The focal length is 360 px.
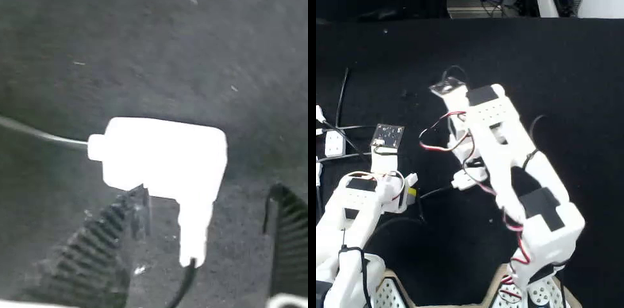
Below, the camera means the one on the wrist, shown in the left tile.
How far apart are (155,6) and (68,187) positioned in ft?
0.309

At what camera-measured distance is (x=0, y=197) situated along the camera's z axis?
0.607ft

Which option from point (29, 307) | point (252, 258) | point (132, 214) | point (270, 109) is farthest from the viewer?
point (252, 258)

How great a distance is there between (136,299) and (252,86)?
5.76 inches

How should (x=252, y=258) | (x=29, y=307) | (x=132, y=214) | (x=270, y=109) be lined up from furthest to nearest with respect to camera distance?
(x=252, y=258) > (x=270, y=109) > (x=132, y=214) > (x=29, y=307)

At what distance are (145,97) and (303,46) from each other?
0.063m

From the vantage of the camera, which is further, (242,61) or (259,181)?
(259,181)

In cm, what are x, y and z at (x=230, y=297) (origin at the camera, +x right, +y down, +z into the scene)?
(4.4, 8.3, 20.7)

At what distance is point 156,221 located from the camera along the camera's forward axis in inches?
7.19

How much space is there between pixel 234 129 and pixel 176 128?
2.5 cm

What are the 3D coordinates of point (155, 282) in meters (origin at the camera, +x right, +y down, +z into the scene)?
(0.001, 0.073, 0.207)

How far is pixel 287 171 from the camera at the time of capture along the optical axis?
158 mm

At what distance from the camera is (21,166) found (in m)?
0.173

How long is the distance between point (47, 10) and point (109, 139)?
0.053 m

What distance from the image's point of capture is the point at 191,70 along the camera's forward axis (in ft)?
0.454

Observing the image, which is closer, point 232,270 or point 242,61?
point 242,61

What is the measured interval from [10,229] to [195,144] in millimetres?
116

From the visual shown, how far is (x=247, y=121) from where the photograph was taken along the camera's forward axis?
0.147 m

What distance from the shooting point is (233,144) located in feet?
0.505

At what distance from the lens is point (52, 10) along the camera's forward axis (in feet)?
0.430

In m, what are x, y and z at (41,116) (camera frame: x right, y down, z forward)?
(-0.048, -0.016, 0.157)

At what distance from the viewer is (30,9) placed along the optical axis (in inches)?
5.20
